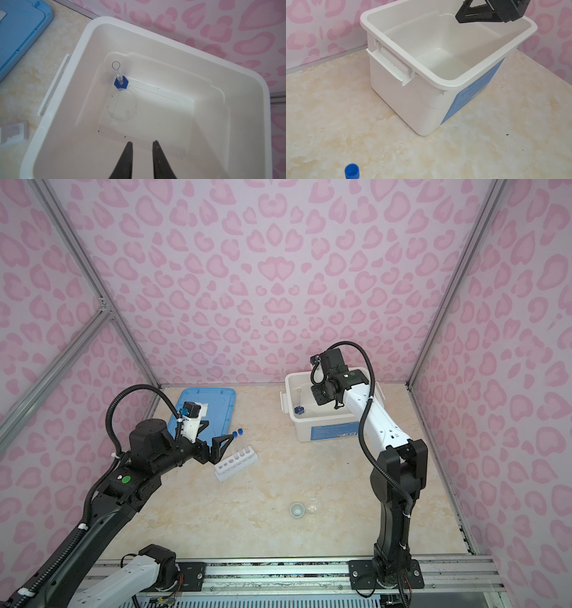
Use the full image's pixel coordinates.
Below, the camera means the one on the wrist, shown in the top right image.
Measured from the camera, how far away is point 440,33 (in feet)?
2.170

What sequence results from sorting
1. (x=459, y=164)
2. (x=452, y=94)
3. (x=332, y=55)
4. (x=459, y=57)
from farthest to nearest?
1. (x=459, y=57)
2. (x=332, y=55)
3. (x=459, y=164)
4. (x=452, y=94)

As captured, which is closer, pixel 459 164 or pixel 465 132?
pixel 459 164

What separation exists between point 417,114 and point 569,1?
582mm

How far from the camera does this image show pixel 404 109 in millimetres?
461

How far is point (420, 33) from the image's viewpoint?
59.2cm

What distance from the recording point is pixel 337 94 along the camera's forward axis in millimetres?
490

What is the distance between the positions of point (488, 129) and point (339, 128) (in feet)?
1.096

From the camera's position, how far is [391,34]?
0.498 metres

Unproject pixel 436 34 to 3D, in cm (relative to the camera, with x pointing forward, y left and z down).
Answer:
(65.5, -1.4, -14.8)

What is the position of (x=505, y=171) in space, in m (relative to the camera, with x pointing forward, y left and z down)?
(0.472, -0.146, 0.152)

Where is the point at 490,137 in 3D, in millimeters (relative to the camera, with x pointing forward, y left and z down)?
(520, -129, 101)

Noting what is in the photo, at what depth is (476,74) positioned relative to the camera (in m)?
0.369

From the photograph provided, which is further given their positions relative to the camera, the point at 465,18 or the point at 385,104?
the point at 385,104

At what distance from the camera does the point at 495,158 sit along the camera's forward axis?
1.593 feet

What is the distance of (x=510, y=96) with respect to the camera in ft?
2.065

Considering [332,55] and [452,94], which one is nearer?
[452,94]

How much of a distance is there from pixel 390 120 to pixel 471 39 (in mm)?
310

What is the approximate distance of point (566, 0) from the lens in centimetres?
73.7

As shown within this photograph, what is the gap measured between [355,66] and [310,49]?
12.4cm

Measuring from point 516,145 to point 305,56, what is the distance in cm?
55.2

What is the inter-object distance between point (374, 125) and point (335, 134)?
3.32 inches

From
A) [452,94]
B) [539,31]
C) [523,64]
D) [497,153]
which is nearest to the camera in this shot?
[452,94]
